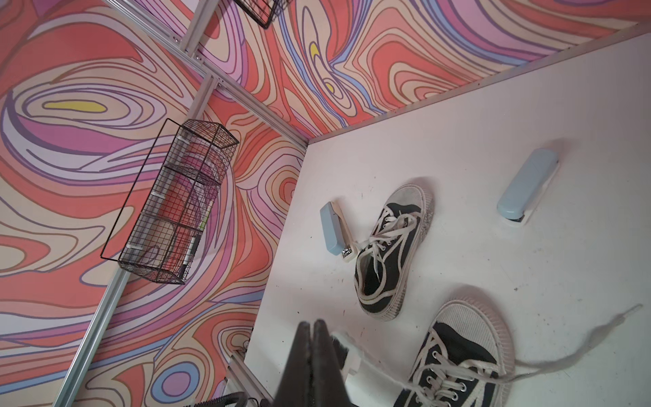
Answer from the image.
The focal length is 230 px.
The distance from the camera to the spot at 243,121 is 0.78 metres.
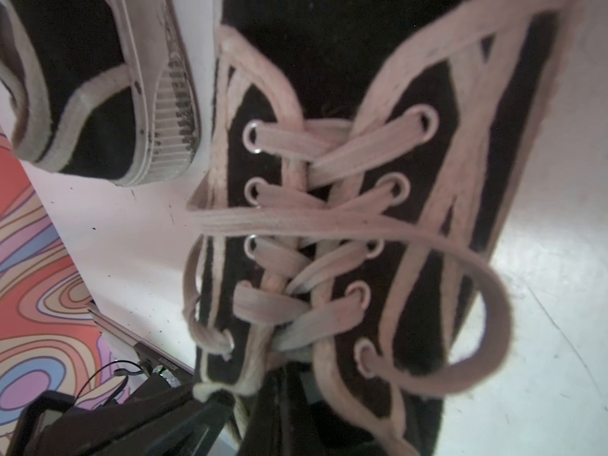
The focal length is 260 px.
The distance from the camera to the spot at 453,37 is 0.06 metres.
